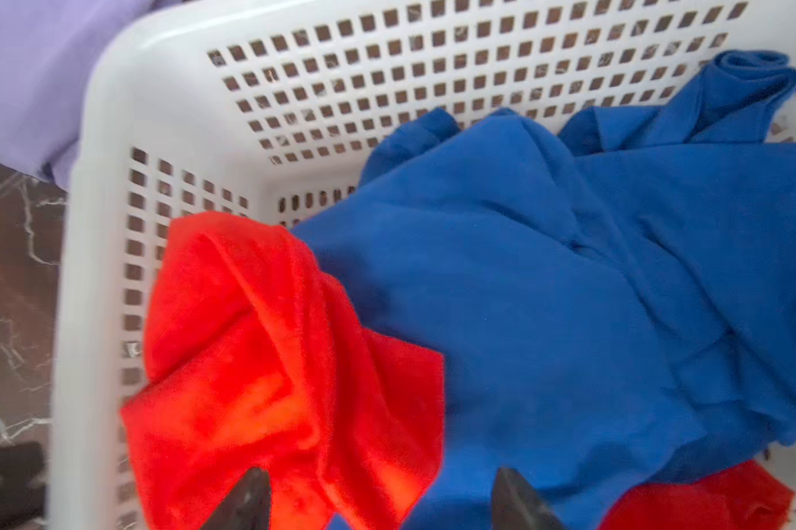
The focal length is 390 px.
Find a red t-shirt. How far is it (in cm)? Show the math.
Location: (256, 382)
Endpoints: (148, 383), (441, 462)
Span in pixels = sqrt((441 - 148)^2 + (462 - 383)^2) = 303 px
Actual span: about 10.3 cm
Depth = focal length * actual span / span in pixels = 390 * 10.3 / 303 = 13.3 cm
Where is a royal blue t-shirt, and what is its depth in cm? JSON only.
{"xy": [585, 275], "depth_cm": 16.2}
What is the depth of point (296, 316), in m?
0.119
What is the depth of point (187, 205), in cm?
18.3
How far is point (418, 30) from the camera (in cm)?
16.5
